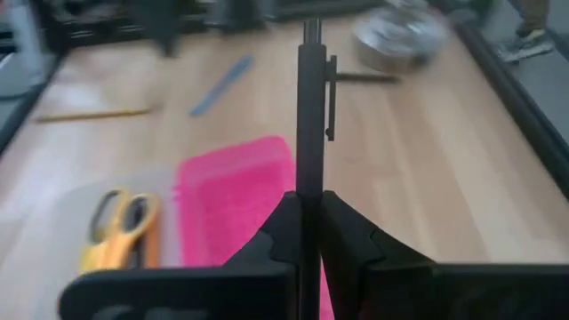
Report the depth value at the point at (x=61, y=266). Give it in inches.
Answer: roughly 12.2 in
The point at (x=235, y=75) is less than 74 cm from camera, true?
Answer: yes
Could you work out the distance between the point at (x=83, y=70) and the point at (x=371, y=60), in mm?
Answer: roughly 506 mm
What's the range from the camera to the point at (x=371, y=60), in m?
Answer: roughly 0.438 m
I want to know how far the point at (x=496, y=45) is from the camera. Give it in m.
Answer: roughly 0.421 m
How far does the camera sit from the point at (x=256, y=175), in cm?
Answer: roughly 35.0 cm
